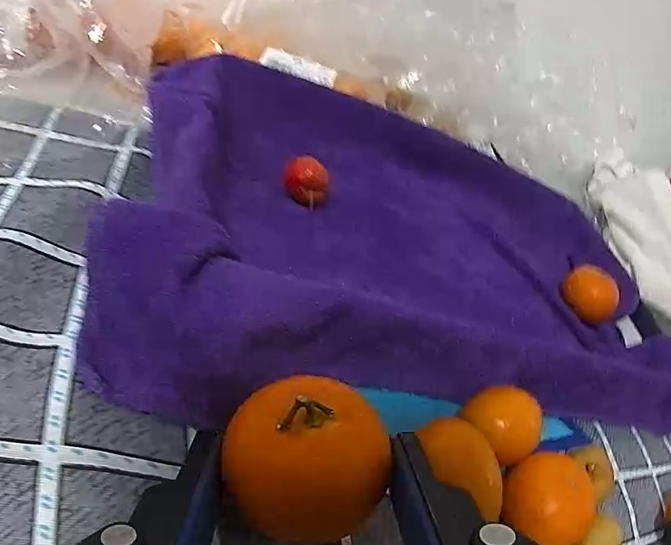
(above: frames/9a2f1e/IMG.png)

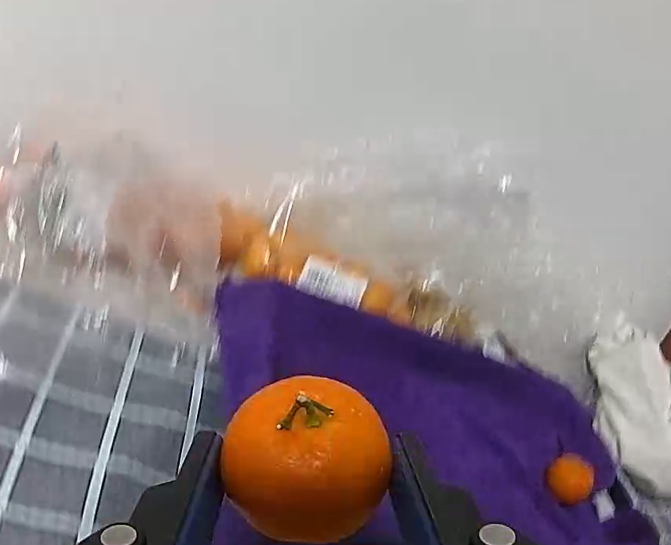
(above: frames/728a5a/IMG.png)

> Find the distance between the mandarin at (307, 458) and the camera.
9.7 cm
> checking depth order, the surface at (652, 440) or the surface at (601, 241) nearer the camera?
the surface at (652, 440)
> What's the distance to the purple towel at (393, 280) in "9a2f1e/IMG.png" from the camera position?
22.7 cm
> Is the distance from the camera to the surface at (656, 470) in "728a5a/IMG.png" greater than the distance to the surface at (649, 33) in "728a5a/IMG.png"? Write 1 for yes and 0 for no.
0
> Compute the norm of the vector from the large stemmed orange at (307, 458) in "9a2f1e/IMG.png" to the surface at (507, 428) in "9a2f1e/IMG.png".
9.5 cm
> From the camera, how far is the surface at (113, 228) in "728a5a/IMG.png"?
29.8 cm
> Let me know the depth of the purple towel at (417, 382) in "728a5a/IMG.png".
38.2 cm
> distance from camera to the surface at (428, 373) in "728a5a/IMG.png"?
39.3 cm
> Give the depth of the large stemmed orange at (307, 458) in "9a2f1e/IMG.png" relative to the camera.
9.7 cm
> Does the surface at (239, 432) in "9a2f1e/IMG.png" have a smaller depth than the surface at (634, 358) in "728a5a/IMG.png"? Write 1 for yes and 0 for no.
1
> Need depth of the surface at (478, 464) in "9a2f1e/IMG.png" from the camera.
13.7 cm
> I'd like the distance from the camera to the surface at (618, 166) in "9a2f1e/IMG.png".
55.9 cm
